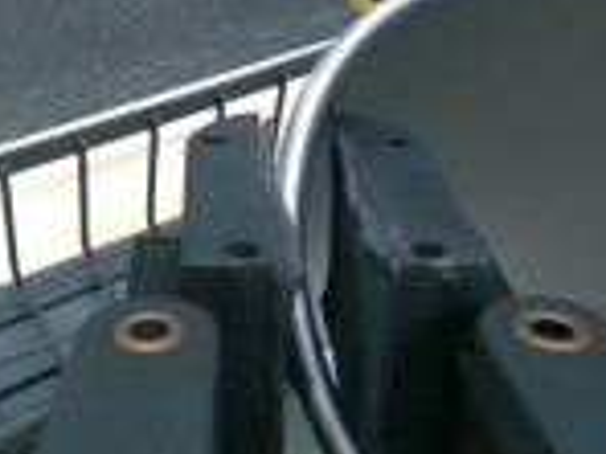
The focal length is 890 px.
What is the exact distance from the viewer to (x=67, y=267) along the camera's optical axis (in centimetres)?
32.6

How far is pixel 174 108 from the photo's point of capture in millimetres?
301

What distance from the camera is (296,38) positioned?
5.072ft

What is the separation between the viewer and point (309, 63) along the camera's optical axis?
1.072ft

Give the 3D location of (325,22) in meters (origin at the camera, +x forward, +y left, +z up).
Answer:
(1.589, -0.039, 0.371)

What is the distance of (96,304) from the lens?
0.318 meters

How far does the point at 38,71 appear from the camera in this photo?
1395 mm

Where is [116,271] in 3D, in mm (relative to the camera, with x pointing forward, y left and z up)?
(325, 69, -16)

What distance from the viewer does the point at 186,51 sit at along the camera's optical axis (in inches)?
58.26

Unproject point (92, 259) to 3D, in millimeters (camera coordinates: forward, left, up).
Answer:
(326, 78, -12)

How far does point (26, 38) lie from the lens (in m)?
1.442

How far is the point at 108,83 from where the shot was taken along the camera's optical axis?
1.400 m
